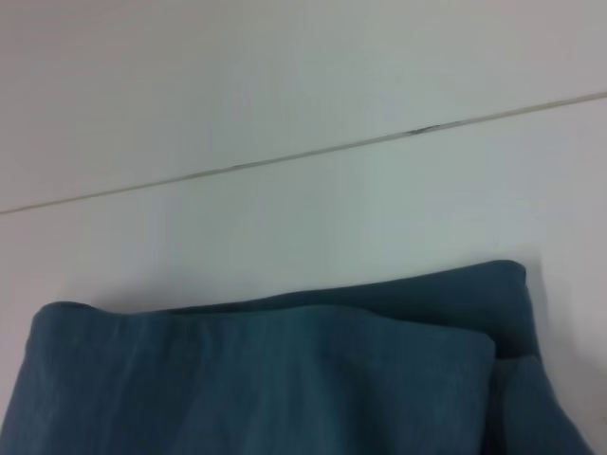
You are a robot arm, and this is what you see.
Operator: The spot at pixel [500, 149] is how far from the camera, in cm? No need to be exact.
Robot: About 28 centimeters
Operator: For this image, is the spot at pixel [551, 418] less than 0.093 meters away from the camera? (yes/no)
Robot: No
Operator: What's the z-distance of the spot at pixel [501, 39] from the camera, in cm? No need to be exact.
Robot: About 32 centimeters
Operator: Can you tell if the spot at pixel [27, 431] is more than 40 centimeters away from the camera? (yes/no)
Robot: No
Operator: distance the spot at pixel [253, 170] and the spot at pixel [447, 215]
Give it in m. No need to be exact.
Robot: About 0.12 meters
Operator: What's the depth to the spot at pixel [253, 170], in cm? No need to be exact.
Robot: About 34 centimeters
